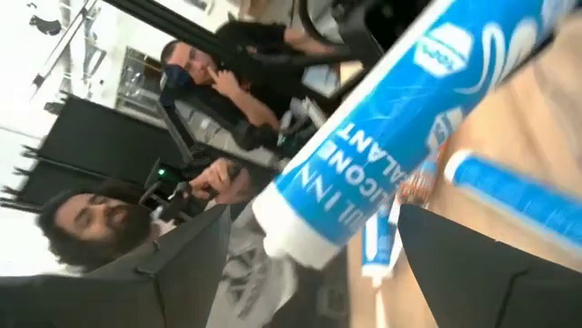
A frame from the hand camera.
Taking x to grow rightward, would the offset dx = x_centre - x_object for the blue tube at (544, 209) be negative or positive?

Negative

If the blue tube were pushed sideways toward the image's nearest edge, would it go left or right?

Right

